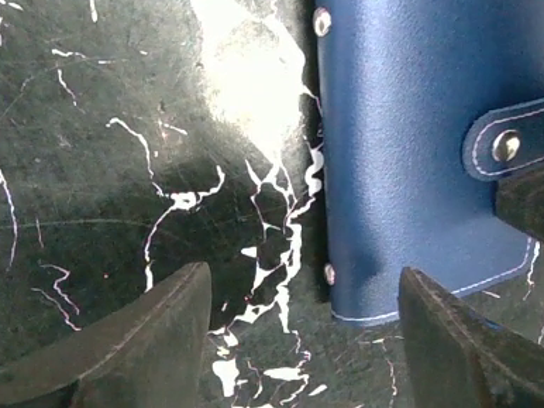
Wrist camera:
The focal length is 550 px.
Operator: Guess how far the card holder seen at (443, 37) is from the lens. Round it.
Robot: 6 in
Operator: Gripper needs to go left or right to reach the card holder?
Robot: right
